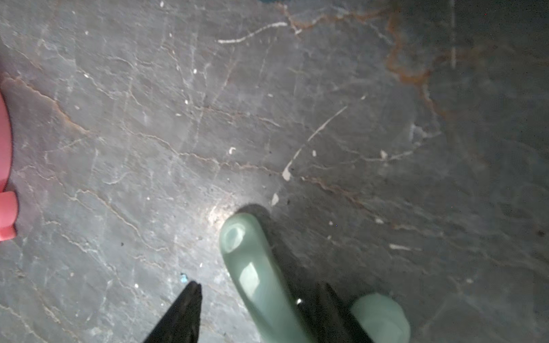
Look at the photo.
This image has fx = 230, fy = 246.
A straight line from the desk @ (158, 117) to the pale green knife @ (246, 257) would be 3.2 in long.
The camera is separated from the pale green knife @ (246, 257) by 4.0 in.
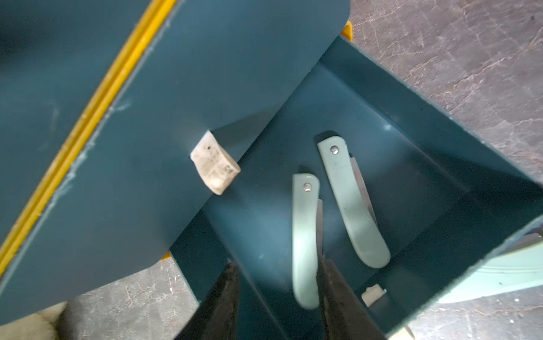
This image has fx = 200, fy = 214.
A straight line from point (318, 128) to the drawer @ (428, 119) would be 3.3 in long.
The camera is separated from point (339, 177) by 6.4 in.
